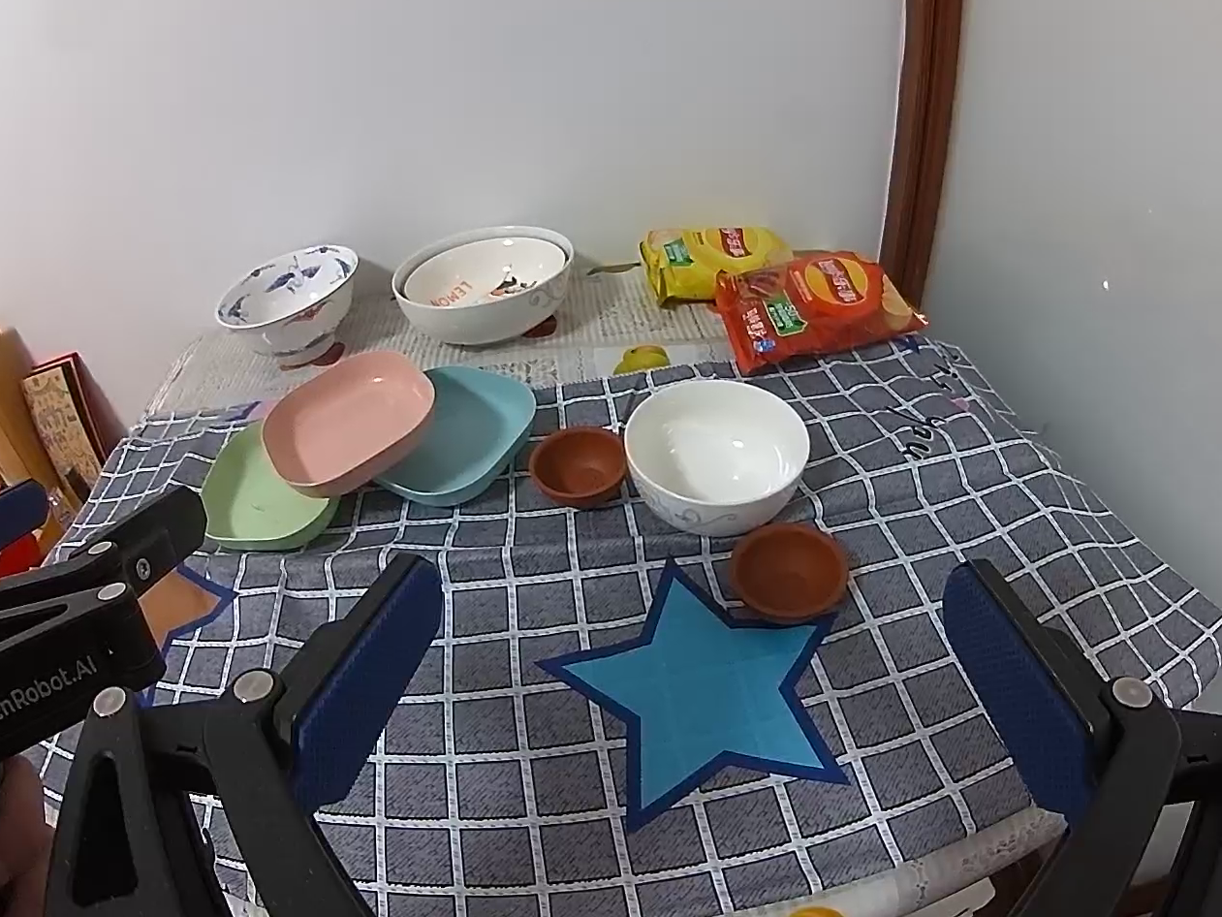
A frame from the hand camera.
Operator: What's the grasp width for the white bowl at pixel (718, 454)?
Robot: 119mm
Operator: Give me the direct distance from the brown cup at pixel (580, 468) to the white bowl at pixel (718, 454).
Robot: 102mm
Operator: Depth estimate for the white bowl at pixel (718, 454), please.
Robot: 433mm
